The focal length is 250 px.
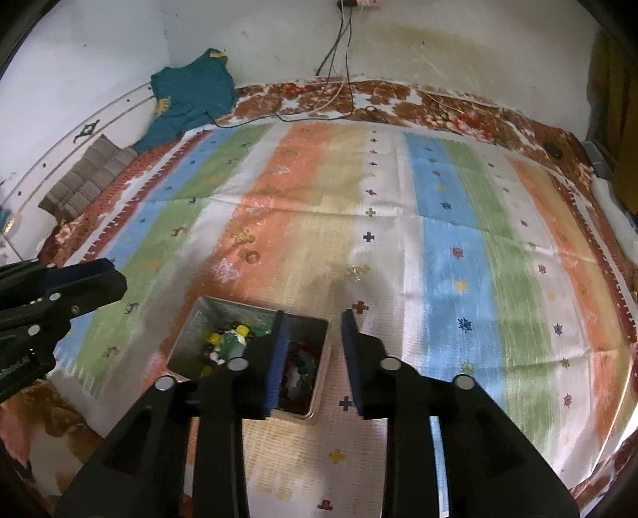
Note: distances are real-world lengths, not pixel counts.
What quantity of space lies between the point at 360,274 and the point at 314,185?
0.698ft

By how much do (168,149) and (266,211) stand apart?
563 mm

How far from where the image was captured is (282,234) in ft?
1.219

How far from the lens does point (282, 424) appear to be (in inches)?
7.94

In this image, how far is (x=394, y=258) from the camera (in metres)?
0.326

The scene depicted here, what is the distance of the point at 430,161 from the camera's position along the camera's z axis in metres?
0.497

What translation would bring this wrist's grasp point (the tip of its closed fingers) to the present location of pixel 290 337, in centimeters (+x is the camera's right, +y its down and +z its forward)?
(-3.1, 4.4, 11.8)

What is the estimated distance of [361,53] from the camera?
0.709 meters

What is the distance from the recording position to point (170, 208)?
1.432 ft

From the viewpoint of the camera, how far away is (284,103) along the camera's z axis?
30.08 inches

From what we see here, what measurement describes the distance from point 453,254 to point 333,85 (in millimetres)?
859

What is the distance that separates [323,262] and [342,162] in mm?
269

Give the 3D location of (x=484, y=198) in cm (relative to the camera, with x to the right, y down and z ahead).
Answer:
(34.1, -12.7, 41.0)

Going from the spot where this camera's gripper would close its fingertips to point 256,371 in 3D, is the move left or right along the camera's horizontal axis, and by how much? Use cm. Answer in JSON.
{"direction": "left", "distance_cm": 2.3}

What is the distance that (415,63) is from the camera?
679 millimetres

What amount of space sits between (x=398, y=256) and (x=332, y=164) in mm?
266

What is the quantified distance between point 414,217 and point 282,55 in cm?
96.2

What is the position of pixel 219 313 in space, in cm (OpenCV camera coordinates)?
(-10.9, 5.9, 25.2)

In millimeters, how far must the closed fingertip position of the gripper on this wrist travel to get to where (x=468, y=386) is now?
83

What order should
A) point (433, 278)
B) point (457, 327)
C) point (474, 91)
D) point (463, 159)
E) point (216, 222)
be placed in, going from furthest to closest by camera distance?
point (474, 91), point (463, 159), point (216, 222), point (433, 278), point (457, 327)

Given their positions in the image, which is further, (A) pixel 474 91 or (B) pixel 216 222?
(A) pixel 474 91

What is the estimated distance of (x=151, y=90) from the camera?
75.7cm

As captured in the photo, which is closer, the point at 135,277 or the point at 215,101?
the point at 135,277

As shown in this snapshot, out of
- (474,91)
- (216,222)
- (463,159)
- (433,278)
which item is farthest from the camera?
(474,91)

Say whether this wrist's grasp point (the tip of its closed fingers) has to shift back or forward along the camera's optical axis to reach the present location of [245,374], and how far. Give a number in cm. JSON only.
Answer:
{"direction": "back", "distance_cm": 5.5}

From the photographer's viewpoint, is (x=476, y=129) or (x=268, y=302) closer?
(x=268, y=302)

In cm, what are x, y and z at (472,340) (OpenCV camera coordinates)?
(18.8, 9.8, 24.6)
